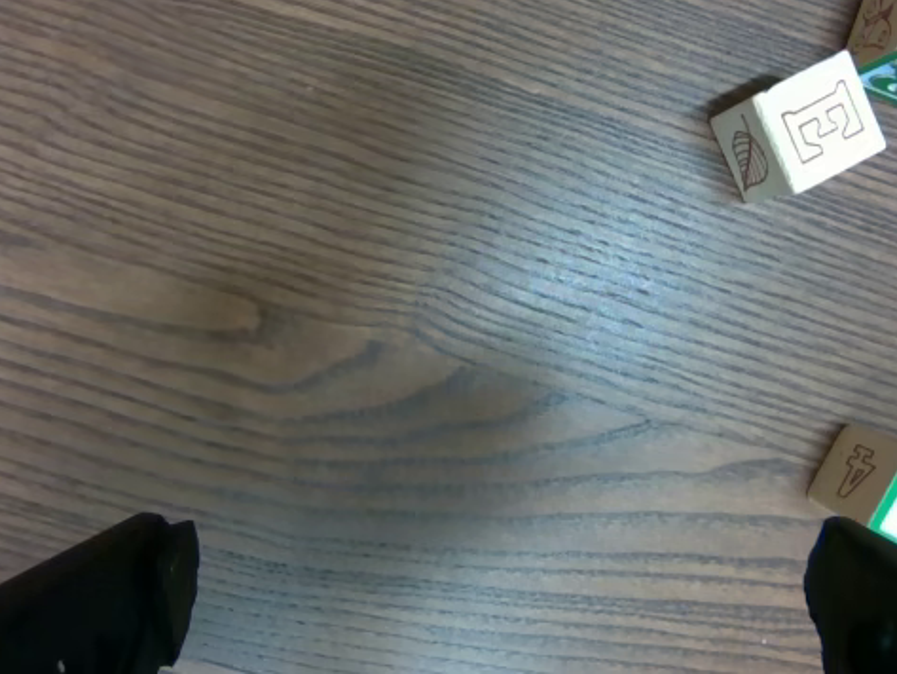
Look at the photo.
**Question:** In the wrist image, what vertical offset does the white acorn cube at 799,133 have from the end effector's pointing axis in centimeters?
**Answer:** 4.7 cm up.

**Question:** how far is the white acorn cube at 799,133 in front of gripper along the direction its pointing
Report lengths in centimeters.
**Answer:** 10.9 cm.

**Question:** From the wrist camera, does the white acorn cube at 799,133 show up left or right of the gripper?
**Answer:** Right.

